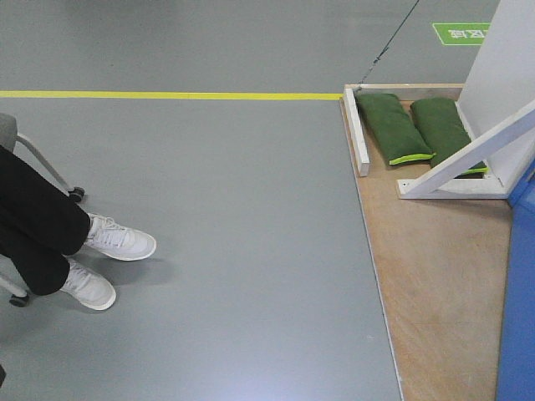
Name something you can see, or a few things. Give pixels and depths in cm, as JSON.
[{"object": "wooden platform base", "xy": [443, 261], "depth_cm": 146.9}, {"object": "grey office chair", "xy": [10, 139], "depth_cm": 128.1}]
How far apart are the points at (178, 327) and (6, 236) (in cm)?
57.2
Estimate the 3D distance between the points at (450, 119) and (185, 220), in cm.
124.8
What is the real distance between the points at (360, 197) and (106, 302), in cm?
101.0
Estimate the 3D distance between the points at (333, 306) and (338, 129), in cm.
88.5
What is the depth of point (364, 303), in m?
1.389
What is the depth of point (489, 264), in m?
1.446
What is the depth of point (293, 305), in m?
1.375
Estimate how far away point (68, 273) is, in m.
1.292
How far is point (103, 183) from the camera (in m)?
1.762
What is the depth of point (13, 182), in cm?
100.4
